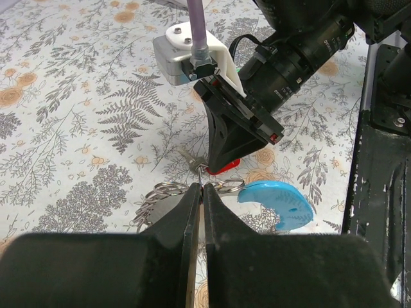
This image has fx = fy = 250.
the red plastic-headed key near (226, 168) observed depth: 32.5 centimetres
greater camera distance (the spot at (109, 52), the spot at (111, 199)): the spot at (109, 52)
the spot at (313, 226) depth estimate: 29.5 centimetres
the spot at (161, 181) distance from lens: 32.2 centimetres
